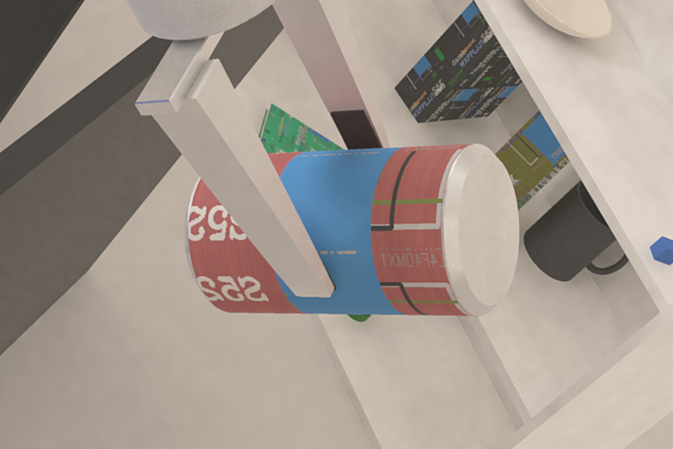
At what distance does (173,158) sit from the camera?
5.663 ft

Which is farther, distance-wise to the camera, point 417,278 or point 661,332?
point 661,332

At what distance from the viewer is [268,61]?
2.436 metres

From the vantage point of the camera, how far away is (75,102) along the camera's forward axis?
959 mm

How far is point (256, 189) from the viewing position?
1.749 ft

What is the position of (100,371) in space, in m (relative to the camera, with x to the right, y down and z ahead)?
(-0.285, 0.177, 1.836)

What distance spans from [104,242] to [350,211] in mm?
1263

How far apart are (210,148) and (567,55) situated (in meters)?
1.474

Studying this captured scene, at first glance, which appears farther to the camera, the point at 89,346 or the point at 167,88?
the point at 89,346

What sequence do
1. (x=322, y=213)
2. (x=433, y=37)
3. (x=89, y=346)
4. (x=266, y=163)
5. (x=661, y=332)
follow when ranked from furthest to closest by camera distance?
(x=433, y=37) → (x=89, y=346) → (x=661, y=332) → (x=322, y=213) → (x=266, y=163)

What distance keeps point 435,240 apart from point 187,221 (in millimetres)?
111

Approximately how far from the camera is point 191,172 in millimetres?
2172

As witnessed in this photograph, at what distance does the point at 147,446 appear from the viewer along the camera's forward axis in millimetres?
1806

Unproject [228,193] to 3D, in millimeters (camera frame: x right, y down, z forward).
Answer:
(-38, -11, 541)

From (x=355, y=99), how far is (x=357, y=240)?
0.211 feet

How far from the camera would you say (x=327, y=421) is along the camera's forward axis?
2.016 m

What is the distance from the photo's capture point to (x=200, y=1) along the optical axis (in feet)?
1.641
